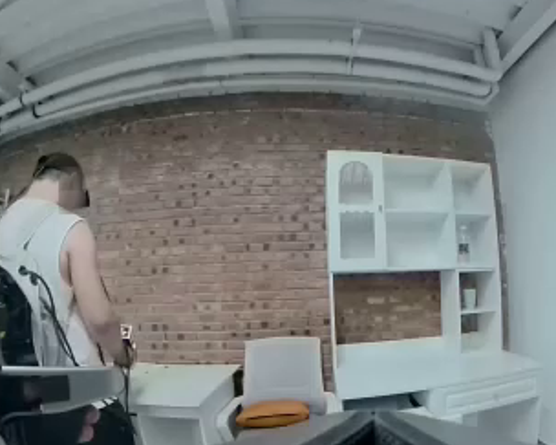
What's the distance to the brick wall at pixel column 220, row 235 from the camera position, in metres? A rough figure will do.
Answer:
Depth: 1.79 metres.
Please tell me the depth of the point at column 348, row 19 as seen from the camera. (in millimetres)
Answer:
Maybe 1710 millimetres.
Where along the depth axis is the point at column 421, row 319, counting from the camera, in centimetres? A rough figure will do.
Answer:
Close to 149 centimetres.
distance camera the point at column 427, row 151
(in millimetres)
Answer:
Roughly 1763 millimetres from the viewpoint.
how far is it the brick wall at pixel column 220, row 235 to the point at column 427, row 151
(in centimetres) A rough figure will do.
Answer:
I get 149 centimetres.
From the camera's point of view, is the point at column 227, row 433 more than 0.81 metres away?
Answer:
yes
